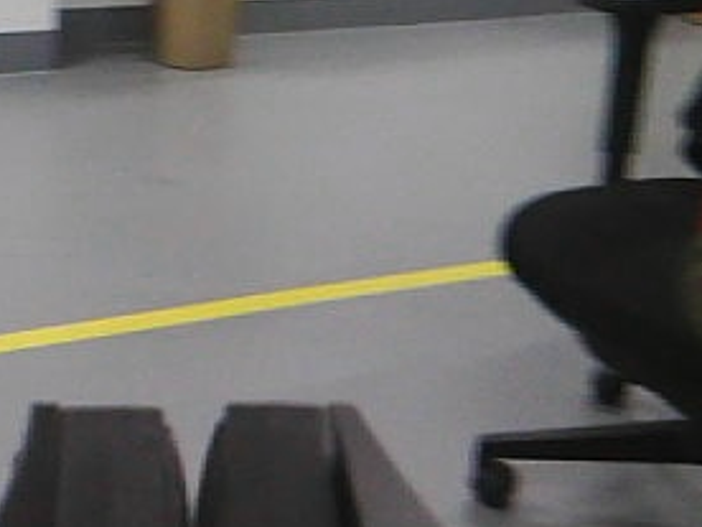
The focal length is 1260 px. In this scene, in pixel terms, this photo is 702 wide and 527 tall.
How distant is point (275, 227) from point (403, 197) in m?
0.30

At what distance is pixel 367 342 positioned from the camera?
219.0 centimetres

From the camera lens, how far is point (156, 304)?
2.25 metres

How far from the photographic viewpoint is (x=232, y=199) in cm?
270.3

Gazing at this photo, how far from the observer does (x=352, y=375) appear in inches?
73.00

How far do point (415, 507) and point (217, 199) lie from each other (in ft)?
8.59

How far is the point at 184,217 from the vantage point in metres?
2.60

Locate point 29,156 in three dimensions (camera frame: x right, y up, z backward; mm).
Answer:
(-743, 245, -2841)

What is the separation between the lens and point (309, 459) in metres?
0.10

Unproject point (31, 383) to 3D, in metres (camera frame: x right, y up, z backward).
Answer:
(-0.505, -0.192, -1.969)

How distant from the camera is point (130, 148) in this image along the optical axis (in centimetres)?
294.0

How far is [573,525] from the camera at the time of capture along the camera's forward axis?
5.643 feet

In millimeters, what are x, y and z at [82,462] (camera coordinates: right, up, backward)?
(-22, -17, -105)

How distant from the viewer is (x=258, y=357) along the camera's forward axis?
2080 millimetres

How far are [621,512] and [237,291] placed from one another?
2.728ft
